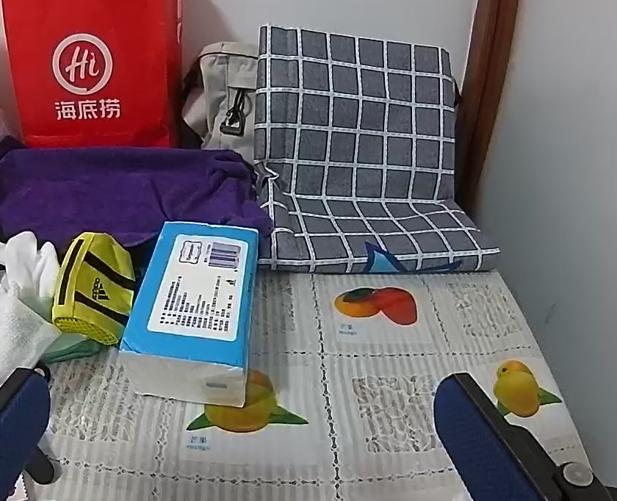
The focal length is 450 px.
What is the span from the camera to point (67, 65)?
493 mm

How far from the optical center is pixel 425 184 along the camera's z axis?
585 millimetres

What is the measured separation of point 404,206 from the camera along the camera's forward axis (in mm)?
577

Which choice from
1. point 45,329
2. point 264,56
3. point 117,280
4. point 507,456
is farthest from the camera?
point 264,56

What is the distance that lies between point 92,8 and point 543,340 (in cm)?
75.5

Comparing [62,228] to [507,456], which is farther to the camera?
[62,228]

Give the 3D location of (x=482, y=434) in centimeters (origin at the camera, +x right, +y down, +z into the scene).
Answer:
(3.8, 3.9, 8.7)

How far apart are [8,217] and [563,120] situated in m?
0.741

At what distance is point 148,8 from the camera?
0.475m

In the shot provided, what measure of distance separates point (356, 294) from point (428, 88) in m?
0.304

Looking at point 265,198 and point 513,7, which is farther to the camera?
point 513,7

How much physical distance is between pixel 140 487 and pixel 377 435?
17.6 centimetres

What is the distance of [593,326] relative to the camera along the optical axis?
0.486 meters

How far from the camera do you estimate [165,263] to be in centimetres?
35.9

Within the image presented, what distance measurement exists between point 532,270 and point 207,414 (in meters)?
0.522

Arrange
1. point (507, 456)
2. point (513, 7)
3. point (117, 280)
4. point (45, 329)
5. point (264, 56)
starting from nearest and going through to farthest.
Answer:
point (507, 456) → point (45, 329) → point (117, 280) → point (264, 56) → point (513, 7)

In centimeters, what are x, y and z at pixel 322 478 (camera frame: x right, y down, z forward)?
(1.4, 15.9, 28.9)

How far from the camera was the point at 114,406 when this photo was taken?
30.8 cm

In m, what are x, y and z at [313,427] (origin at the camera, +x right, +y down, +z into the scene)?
(0.006, 0.133, 0.323)

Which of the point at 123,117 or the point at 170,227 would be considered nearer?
the point at 170,227

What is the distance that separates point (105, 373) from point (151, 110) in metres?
0.366

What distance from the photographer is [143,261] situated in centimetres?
42.8

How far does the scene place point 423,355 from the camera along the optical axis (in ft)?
1.302
